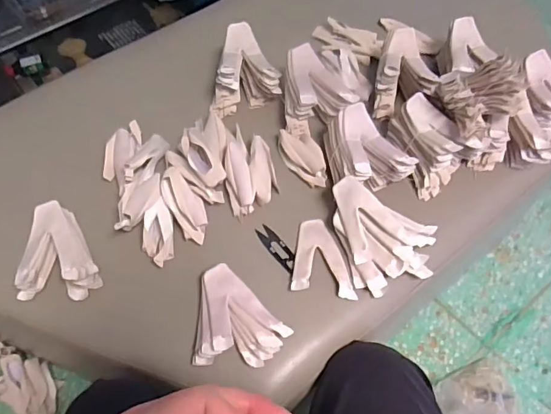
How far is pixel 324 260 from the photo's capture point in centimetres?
61.6

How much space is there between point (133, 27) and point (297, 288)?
113.7 cm

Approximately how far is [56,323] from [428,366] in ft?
2.23

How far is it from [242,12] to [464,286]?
0.71 m

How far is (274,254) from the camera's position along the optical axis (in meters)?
0.62

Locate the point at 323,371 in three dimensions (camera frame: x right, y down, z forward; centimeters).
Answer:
(5.8, 20.0, 57.0)

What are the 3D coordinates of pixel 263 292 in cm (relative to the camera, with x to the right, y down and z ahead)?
(-1.6, 10.7, 58.9)

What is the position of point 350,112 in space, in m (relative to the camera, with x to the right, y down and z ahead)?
(0.103, -0.129, 0.667)

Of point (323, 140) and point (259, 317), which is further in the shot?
point (323, 140)

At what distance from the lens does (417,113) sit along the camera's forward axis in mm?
673

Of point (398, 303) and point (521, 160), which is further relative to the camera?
point (521, 160)

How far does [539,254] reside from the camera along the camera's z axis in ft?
3.48

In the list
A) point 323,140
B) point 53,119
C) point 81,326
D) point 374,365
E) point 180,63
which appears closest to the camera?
point 374,365

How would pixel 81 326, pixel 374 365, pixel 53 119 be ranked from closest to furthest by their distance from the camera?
pixel 374 365 → pixel 81 326 → pixel 53 119

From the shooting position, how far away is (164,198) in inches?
25.17

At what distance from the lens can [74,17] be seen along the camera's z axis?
1.37 meters

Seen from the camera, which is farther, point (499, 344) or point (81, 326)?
point (499, 344)

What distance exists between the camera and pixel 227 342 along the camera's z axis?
0.52m

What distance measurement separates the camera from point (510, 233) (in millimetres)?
1079

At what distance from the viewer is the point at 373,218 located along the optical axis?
0.61 m

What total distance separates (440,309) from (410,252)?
0.44 m

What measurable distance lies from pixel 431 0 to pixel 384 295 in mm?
581

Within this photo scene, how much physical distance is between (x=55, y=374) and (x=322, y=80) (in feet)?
2.32
